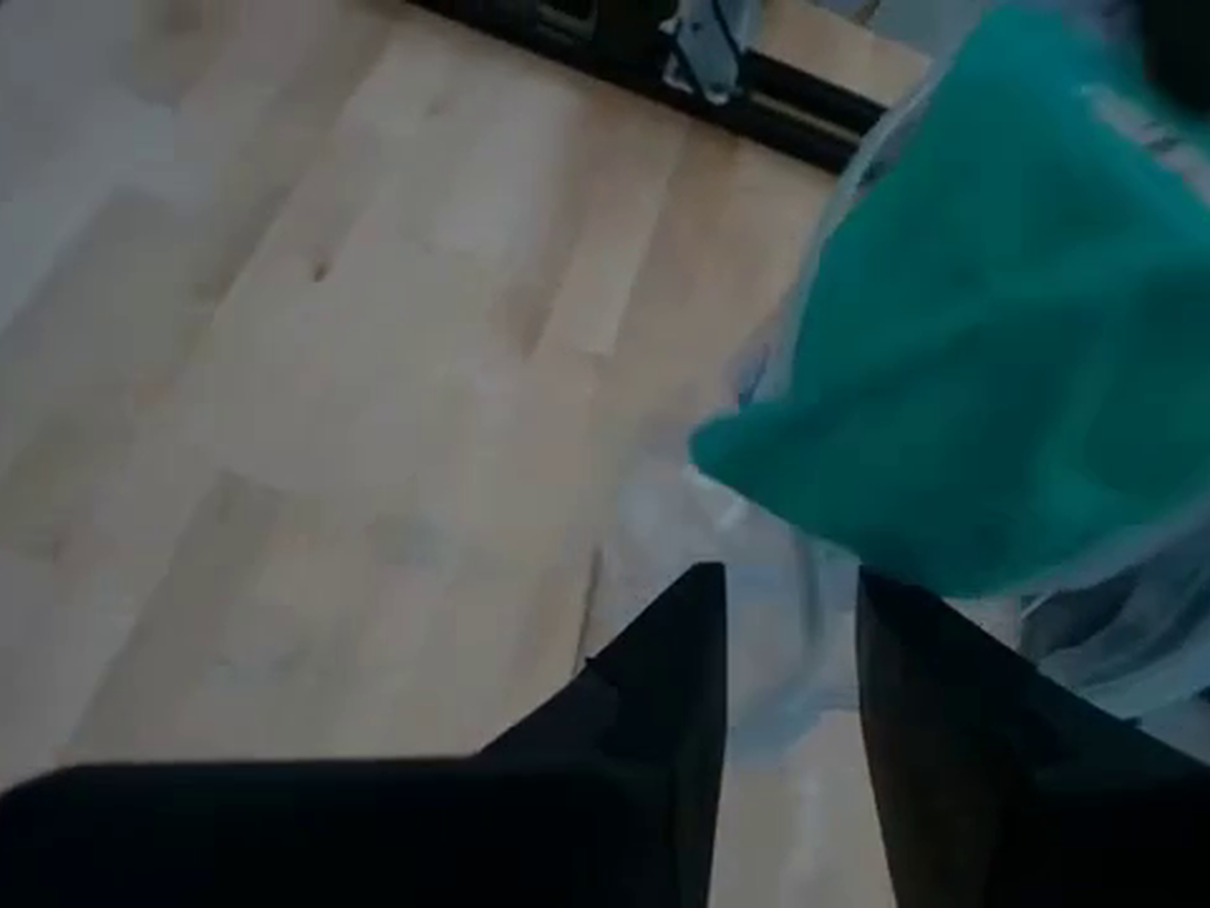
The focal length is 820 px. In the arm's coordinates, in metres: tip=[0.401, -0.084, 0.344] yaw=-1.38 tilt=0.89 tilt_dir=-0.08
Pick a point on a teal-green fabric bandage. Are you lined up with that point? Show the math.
Teal-green fabric bandage: at (1024, 354)
Spot straight below the gripper: (781, 597)
Gap right in the image ≈ 0.013 m
Gap up in the image ≈ 0.016 m
Image right, in the arm's axes = (cos(yaw), sin(yaw)) = (cos(-1.38), sin(-1.38)) = (0.190, -0.982)
Image up, in the arm's axes = (-sin(yaw), cos(yaw)) = (0.982, 0.190)
Move = gap right × image right + gap up × image up = 0.013 × (0.190, -0.982) + 0.016 × (0.982, 0.190) = (0.018, -0.010) m
Target = tip + move = (0.401, -0.084) + (0.018, -0.010) = (0.419, -0.094) m
Length of the move = √(0.018² + (-0.010)²) = 0.021 m
Lined up (within 0.02 m)? 0.021 ≥ 0.02, so no
